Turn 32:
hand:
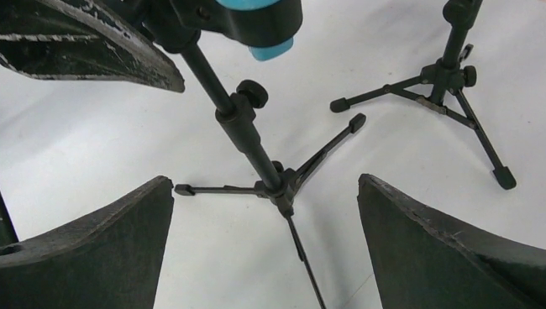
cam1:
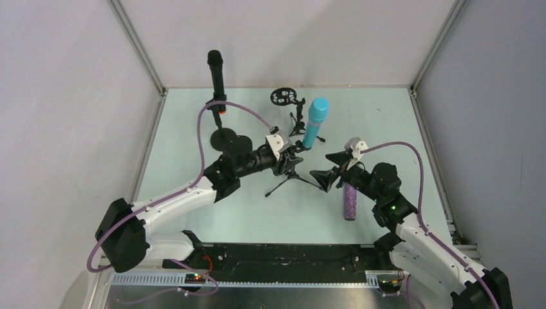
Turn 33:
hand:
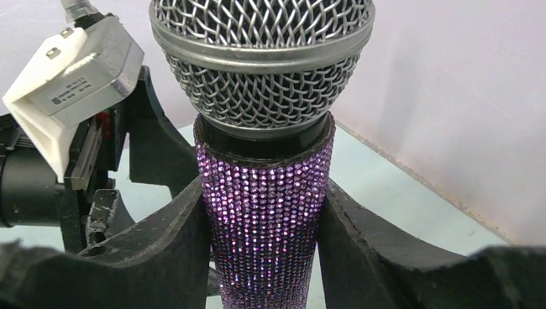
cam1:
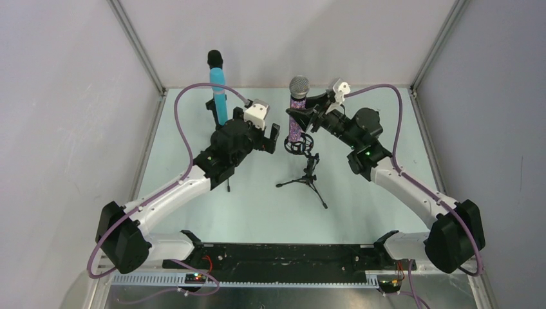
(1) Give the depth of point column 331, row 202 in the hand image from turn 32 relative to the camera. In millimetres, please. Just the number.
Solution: 367
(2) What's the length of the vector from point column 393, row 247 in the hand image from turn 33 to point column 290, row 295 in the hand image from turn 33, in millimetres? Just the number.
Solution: 71
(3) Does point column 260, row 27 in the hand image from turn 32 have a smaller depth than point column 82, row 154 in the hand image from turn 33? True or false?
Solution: True.
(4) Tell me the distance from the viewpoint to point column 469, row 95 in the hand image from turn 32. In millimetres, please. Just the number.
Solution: 420
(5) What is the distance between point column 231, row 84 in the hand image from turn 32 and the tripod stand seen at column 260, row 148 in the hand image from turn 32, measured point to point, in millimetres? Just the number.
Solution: 251
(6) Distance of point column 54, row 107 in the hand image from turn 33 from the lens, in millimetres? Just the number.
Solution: 151
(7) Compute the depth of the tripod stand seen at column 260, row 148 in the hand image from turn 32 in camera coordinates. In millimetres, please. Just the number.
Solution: 249
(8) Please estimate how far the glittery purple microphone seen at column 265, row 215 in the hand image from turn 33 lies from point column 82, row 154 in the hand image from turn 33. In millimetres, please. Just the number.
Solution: 127
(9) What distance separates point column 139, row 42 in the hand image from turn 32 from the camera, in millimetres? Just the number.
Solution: 135
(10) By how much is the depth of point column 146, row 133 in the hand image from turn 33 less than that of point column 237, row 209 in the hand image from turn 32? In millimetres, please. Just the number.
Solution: 114
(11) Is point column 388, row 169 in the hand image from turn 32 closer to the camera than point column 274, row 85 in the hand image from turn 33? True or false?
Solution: False.
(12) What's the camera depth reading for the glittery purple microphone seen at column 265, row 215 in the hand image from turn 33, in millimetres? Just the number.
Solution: 103
